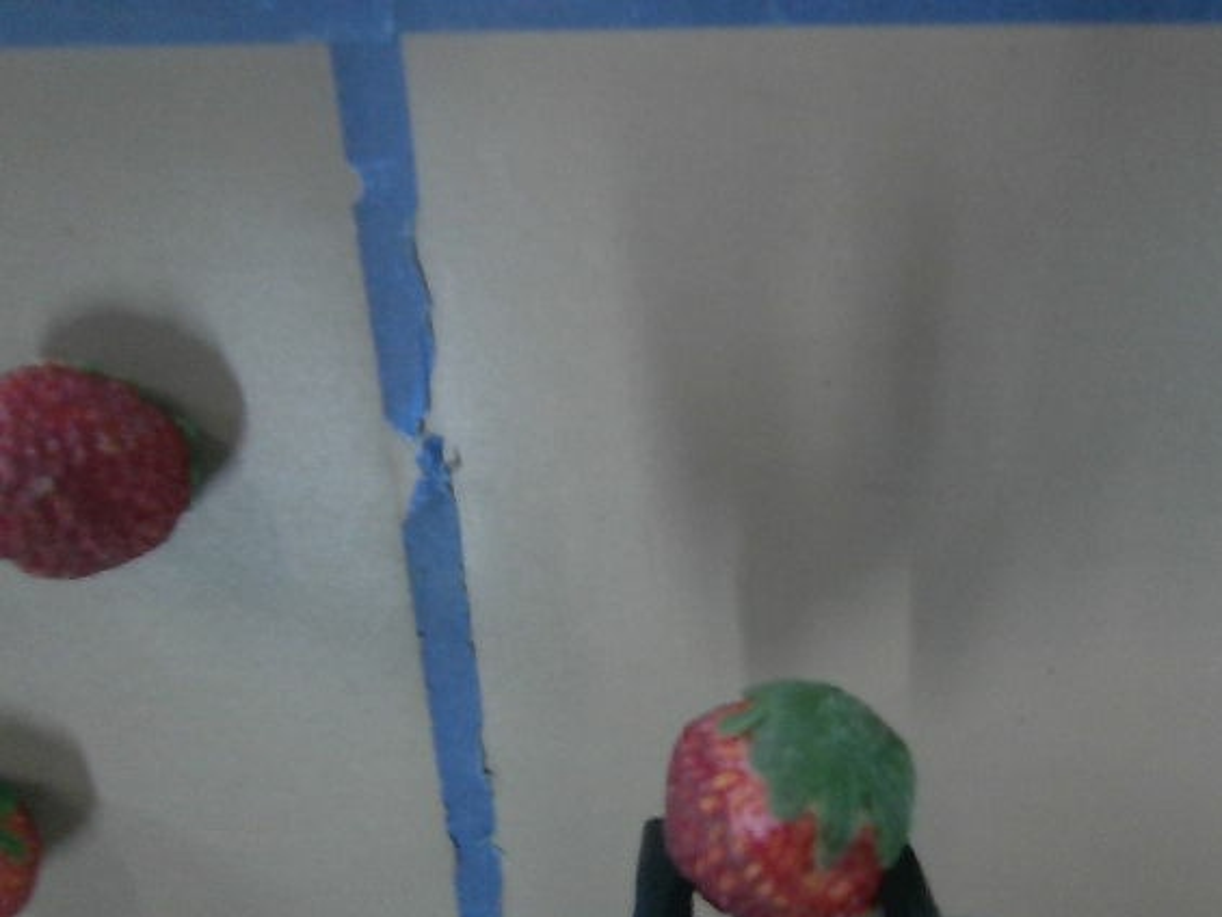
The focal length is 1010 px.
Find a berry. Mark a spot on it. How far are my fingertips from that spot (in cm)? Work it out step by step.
Where the fingertips would meet: at (772, 884), depth ≈ 16.0 cm
Berry: at (790, 779), depth ≈ 12.9 cm
Ahead = object depth − fingertip depth = 12.9 − 16.0 = -3.1 cm
Right of the fingertips ≈ 0.0 cm
Down from the fingertips ≈ -2.5 cm
Total distance = √(ahead² + right² + down²) = √((-3.1)² + 0.0² + (-2.5)²) = 4.0 cm
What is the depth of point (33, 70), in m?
0.137
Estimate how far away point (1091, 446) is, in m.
0.171
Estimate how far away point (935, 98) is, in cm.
14.6
